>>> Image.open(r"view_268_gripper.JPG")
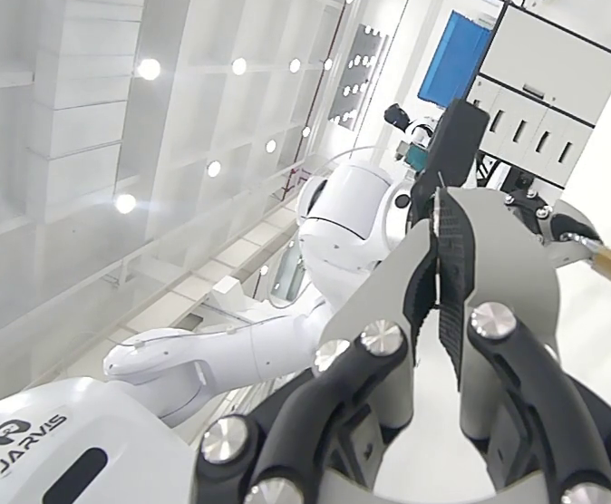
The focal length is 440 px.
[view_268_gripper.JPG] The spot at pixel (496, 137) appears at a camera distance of 2.0 metres.
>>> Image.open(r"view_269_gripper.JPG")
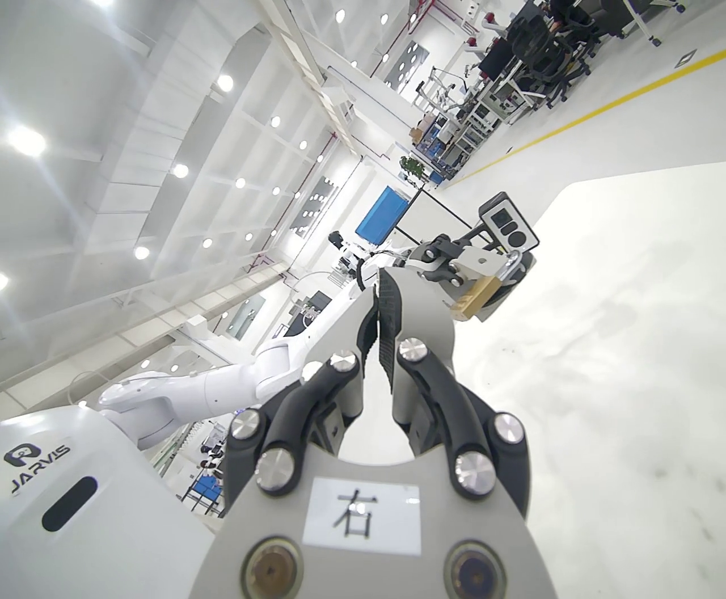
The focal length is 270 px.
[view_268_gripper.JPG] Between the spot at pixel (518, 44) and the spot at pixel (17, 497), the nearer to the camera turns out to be the spot at pixel (17, 497).
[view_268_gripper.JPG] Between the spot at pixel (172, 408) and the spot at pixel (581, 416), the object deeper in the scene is the spot at pixel (172, 408).
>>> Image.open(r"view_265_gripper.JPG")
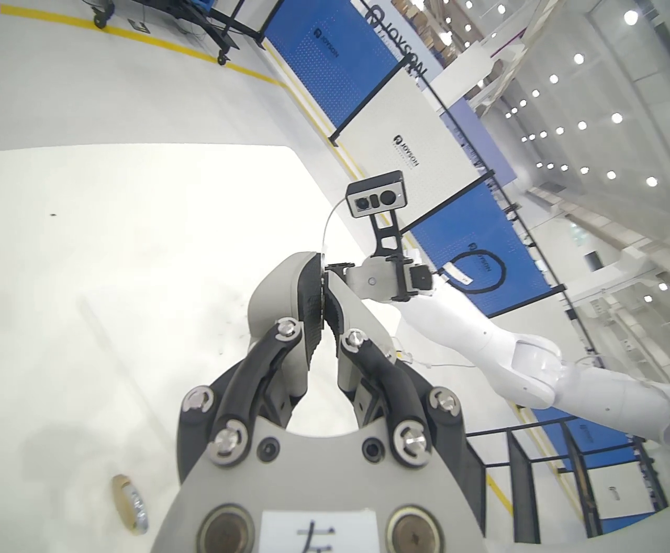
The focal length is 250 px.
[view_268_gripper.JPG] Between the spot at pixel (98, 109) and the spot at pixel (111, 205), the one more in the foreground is the spot at pixel (98, 109).
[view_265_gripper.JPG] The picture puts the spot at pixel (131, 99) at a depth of 1.2 metres.
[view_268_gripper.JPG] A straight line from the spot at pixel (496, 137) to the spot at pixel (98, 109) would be 3.3 metres long.
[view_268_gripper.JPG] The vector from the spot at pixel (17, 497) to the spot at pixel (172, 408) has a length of 0.3 metres.
